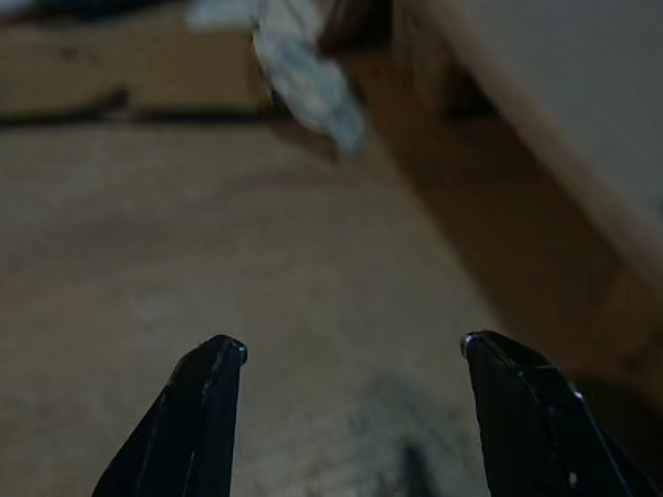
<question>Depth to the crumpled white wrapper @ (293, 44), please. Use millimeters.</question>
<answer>about 229 mm</answer>
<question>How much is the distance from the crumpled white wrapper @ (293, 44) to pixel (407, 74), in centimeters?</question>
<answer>about 4.3 cm</answer>
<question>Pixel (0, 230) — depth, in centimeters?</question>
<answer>about 18.5 cm</answer>
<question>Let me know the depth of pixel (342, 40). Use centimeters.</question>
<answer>about 23.9 cm</answer>
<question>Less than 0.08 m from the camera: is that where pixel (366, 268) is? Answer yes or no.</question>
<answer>no</answer>
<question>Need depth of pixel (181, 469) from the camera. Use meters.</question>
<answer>about 0.071 m</answer>
